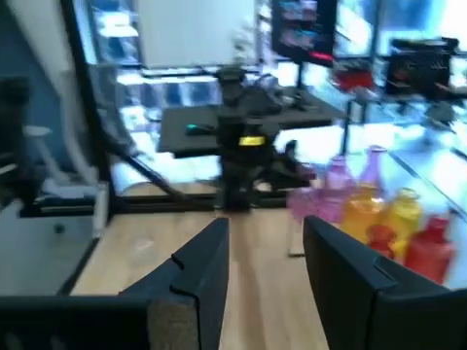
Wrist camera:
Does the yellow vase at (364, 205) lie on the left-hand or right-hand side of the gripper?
Right.

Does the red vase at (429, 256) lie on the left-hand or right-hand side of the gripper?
Right.

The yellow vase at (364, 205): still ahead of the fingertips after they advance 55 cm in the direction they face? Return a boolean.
False

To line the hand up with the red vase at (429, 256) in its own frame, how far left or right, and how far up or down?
Right 0.244 m, down 0.190 m.

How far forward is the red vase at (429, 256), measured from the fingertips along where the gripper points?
0.257 m.

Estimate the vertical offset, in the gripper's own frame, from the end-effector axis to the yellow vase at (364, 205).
Down 0.162 m.

